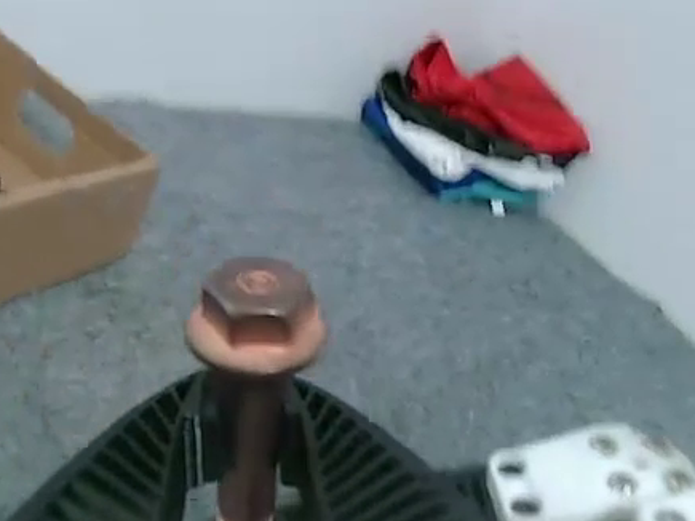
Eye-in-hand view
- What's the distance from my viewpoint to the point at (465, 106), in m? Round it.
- 0.71 metres
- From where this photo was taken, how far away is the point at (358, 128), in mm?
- 744 millimetres
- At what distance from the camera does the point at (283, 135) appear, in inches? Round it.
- 26 inches
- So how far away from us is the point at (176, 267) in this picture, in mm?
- 430 millimetres
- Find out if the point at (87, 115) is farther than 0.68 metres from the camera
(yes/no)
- no
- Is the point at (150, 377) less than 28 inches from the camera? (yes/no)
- yes
